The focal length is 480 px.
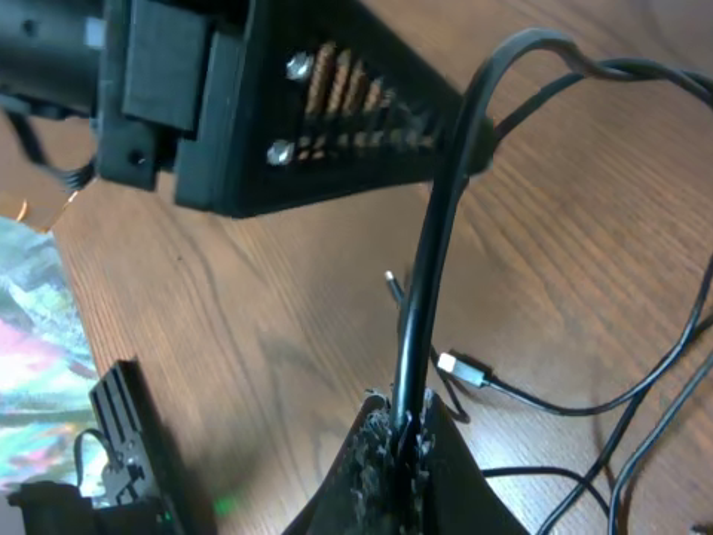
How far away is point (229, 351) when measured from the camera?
20.89 inches

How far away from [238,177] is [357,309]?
0.345 meters

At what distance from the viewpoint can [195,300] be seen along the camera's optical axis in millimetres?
584

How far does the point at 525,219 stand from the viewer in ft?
1.281

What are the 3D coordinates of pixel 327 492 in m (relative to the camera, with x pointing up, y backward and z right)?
(-0.030, -0.065, -0.004)

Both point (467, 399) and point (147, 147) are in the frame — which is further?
point (467, 399)

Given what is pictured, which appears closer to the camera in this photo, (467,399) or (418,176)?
(418,176)

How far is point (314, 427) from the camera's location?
447mm

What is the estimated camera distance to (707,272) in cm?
30.9

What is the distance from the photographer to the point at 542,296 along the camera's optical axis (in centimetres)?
36.6

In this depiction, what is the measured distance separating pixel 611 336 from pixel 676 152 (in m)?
0.147

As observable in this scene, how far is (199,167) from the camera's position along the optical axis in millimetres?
116

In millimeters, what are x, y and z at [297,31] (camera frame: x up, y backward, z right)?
(52, -108, -13)

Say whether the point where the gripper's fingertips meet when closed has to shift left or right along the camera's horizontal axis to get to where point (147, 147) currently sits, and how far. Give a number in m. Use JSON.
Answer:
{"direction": "left", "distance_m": 0.056}

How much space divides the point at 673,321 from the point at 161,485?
0.488 meters

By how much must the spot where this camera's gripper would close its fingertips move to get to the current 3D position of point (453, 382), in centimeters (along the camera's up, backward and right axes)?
(-5.9, -29.2, 7.2)

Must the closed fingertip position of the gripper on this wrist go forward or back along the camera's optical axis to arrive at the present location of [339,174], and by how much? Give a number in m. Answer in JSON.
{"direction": "forward", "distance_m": 0.036}

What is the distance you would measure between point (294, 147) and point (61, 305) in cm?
101.1

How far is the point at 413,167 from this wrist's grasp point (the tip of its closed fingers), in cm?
7.6

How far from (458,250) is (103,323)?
1.660 feet

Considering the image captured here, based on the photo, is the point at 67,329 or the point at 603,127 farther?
the point at 67,329

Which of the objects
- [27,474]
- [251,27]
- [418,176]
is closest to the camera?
[251,27]

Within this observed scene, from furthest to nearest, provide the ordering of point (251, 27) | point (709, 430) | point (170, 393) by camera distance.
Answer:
point (170, 393) → point (709, 430) → point (251, 27)

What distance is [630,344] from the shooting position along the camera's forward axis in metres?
0.324

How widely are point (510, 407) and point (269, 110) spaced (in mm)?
313

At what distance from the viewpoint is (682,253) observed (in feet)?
1.053

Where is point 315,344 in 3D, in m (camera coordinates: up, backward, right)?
(-0.074, -0.472, -0.038)
